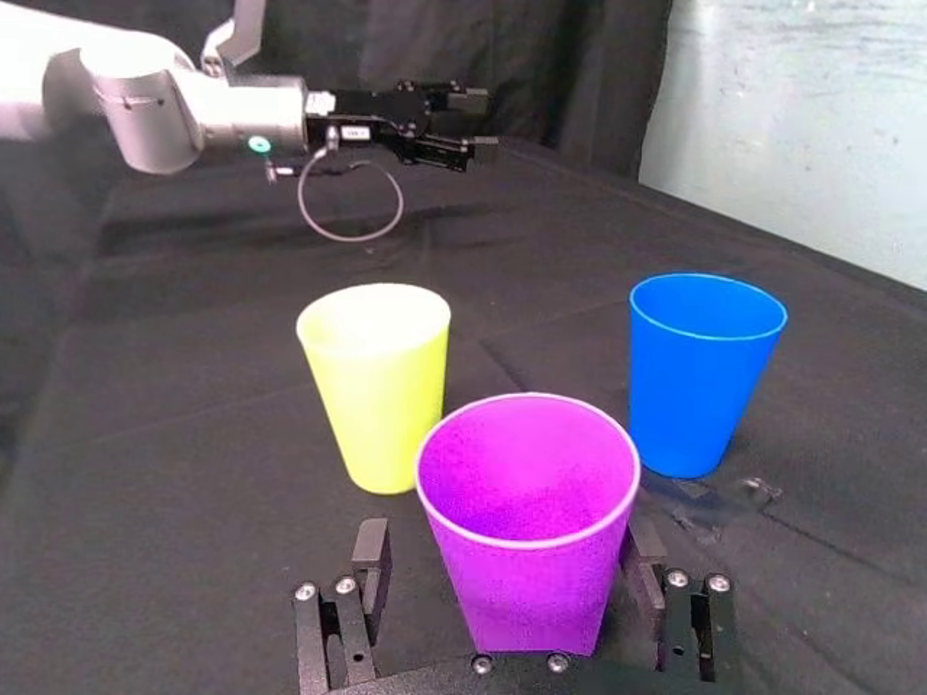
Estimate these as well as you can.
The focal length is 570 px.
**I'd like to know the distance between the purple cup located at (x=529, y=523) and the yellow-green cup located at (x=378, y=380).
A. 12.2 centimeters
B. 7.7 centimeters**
B.

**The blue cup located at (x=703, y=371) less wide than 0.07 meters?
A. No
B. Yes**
B.

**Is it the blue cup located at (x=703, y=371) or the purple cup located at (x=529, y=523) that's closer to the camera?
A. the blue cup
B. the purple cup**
B.

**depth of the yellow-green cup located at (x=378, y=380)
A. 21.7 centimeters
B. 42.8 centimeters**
A.

